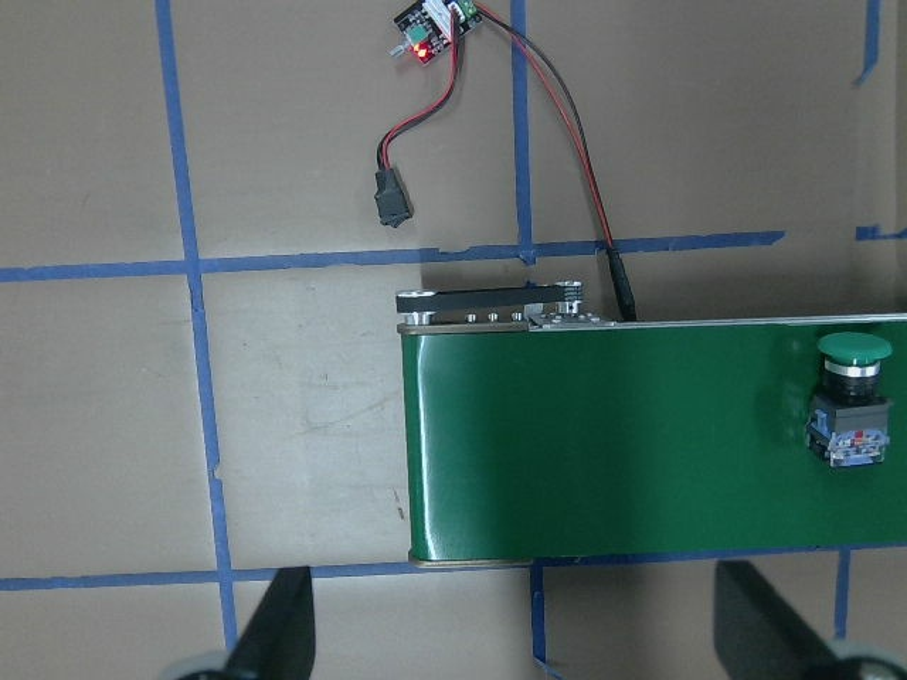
The green cap @ (845, 347) within 200 millimetres of the fingers' ends? Answer yes or no.

no

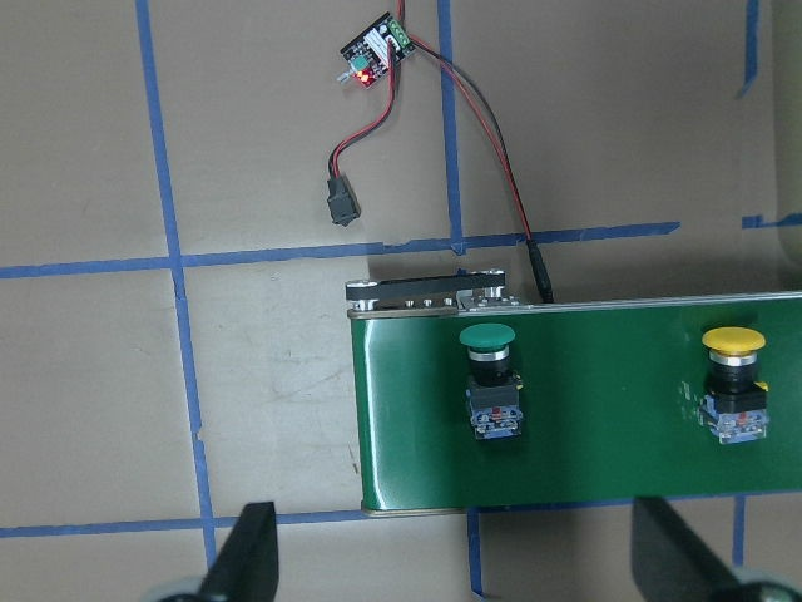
The green cap @ (485, 337) within 100 millimetres of the fingers' ends? Answer yes or no.

no

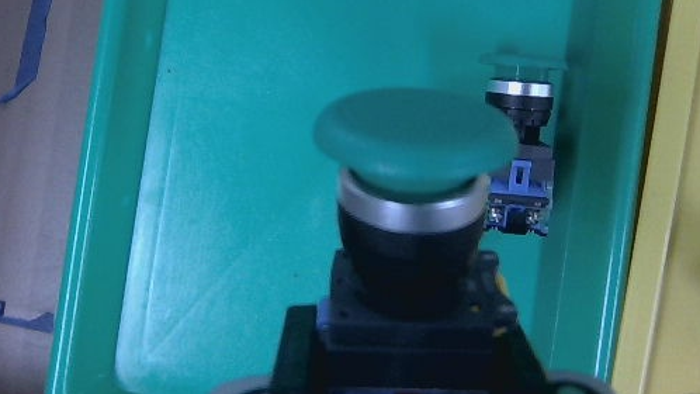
The green cap @ (412, 142) within 50 millimetres of the fingers' ends? Answer yes or no.

no

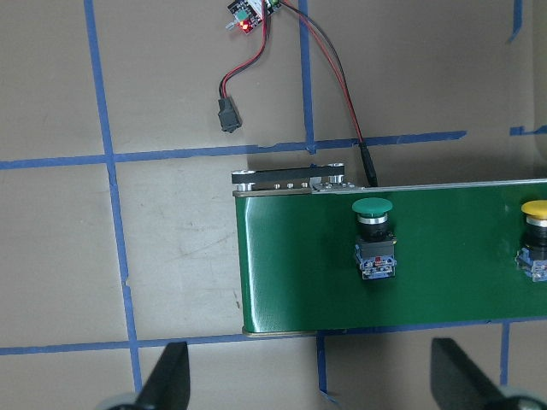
The green cap @ (369, 207) within 590 millimetres of the fingers' ends? Answer yes or no.

yes

